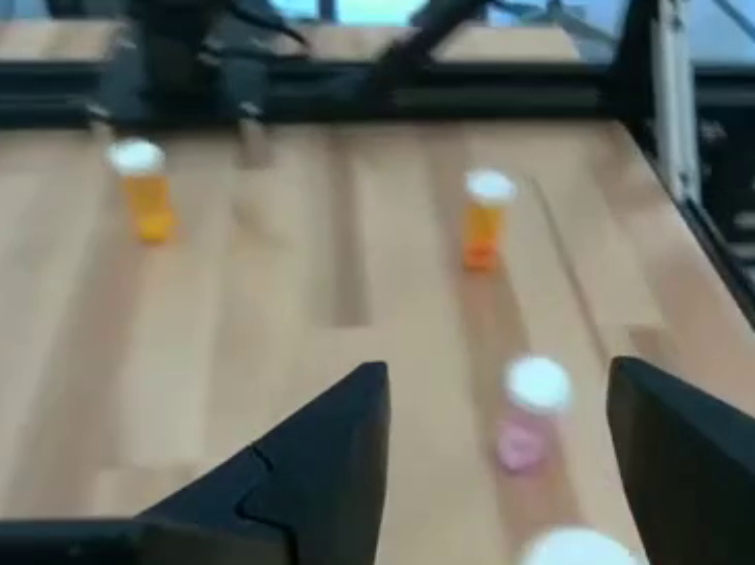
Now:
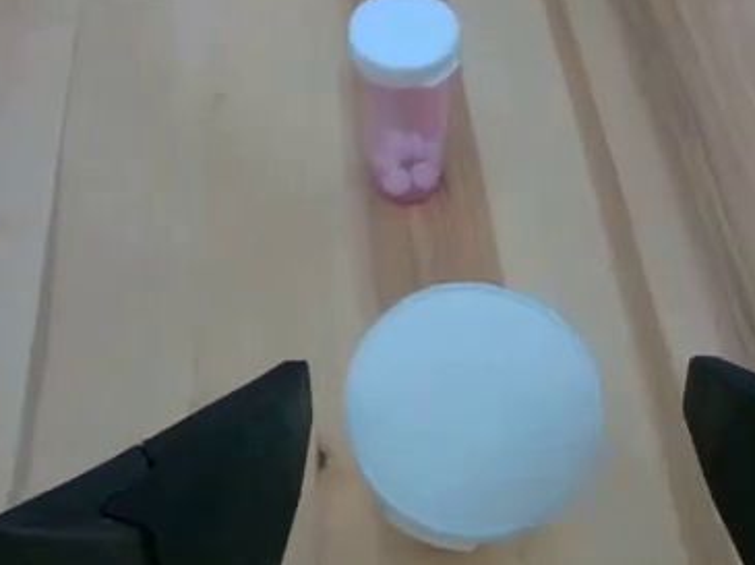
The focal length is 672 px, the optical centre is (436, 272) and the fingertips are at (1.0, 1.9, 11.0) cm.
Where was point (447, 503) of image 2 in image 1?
out of view
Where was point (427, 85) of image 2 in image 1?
[551, 414]
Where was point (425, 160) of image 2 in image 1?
[530, 446]
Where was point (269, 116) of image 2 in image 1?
[423, 412]
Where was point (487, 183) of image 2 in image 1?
[565, 458]
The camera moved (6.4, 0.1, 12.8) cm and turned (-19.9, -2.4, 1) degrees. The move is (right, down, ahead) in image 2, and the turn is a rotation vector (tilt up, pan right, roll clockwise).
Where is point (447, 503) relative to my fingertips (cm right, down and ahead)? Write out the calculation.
Same point in image 1: out of view, so can't triangulate
Estimated depth ≈ 10.8 cm
Right of the camera = (x - centre x) * depth / focal length = (447 - 436) * 10.8 / 672 = 0.2 cm
Down from the camera = (y - centre y) * depth / focal length = (503 - 272) * 10.8 / 672 = 3.7 cm
Offset = (right, down, depth) - fingertips = (0.2, 3.7, 10.8) - (1.0, 1.9, 11.0) = (-0.8, 1.8, -0.2) cm
Between the fingers? maybe
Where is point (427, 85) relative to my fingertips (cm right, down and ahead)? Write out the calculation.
Same point in image 1: (551, 414)
Lens distortion: small
Without the rotation = (551, 414) rotated by (19.9, 2.4, -1) degrees = (579, 176)
Disparity in x = 579 - 427 = 152 px
Pixels from centre = 579 - 436 = 143 px
Depth = (focal length * move right - pixels from centre * move ahead) / disparity = (672 * 6.4 - 143 * 12.8) / 152 = (4300.8 - 1830.4) / 152 = 2470.4 / 152 = 16.3 cm
Right of the camera = (x - centre x) * depth / focal length = (427 - 436) * 16.3 / 672 = -0.2 cm
Down from the camera = (y - centre y) * depth / focal length = (85 - 272) * 16.3 / 672 = -4.5 cm
Offset = (right, down, depth) - fingertips = (-0.2, -4.5, 16.3) - (1.0, 1.9, 11.0) = (-1.2, -6.4, 5.3) cm
Between the fingers? no
